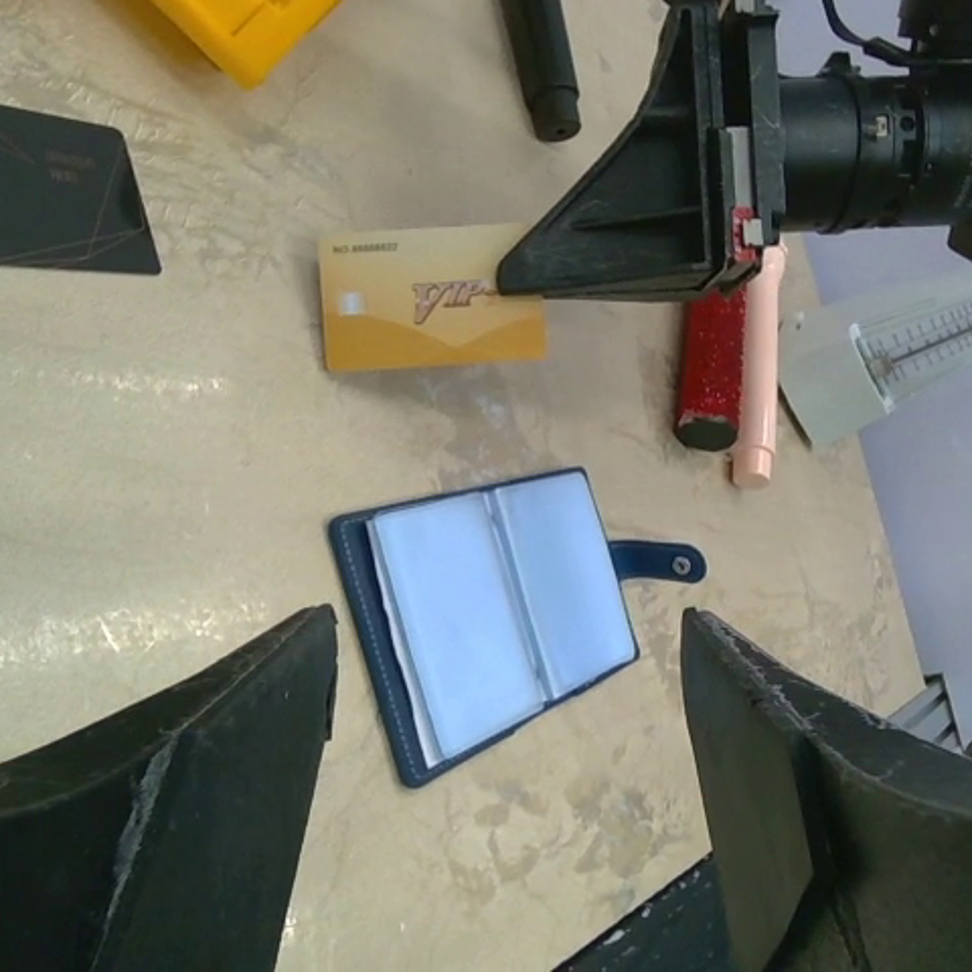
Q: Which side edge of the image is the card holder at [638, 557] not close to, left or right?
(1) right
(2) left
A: 2
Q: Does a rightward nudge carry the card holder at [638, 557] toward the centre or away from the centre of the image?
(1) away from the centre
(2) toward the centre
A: 1
